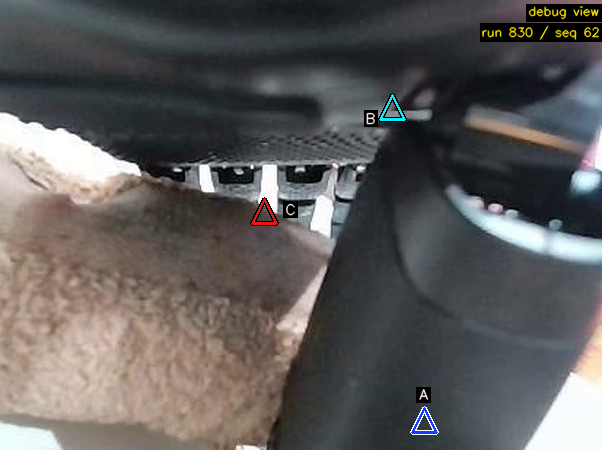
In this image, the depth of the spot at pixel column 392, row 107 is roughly 0.065 metres.
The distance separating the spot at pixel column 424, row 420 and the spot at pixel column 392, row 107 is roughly 0.050 metres.
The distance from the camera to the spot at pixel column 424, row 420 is 0.072 metres.
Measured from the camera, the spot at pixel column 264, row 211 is 0.096 metres away.
